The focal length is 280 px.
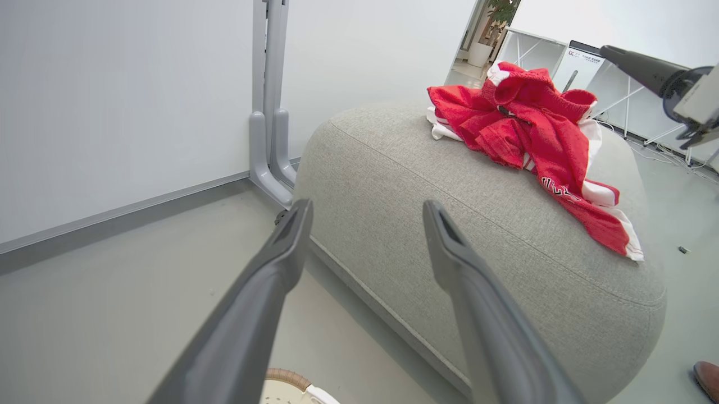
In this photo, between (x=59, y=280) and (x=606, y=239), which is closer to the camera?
(x=606, y=239)

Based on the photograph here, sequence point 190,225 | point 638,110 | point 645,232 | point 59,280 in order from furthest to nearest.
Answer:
point 638,110 > point 190,225 > point 59,280 > point 645,232

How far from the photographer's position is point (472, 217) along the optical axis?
0.33 meters

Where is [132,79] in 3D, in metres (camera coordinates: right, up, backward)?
(-0.362, 0.180, -0.422)

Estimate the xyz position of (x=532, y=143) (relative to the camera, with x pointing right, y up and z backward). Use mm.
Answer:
(227, 65, -357)

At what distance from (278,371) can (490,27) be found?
5102 millimetres

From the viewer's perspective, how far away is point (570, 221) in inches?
12.24

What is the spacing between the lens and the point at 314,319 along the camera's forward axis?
49.6cm

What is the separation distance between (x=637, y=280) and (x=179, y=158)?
72.3 cm

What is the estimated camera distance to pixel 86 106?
1.290 ft

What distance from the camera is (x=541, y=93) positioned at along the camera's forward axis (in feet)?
1.14

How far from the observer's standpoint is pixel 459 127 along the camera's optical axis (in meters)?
0.41

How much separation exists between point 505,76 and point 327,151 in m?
0.27

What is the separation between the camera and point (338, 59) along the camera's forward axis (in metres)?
0.72

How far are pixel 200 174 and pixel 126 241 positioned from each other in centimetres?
19.1

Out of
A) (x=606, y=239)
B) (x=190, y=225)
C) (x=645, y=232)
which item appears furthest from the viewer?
(x=190, y=225)

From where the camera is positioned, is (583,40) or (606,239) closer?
(606,239)

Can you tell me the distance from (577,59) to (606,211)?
2.89 m

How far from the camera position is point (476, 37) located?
4262 mm

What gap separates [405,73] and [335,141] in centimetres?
69.9

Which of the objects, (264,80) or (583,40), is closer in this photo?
(264,80)

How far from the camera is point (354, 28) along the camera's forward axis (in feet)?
2.33

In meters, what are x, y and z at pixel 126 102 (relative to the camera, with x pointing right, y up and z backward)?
(-0.380, 0.147, -0.432)
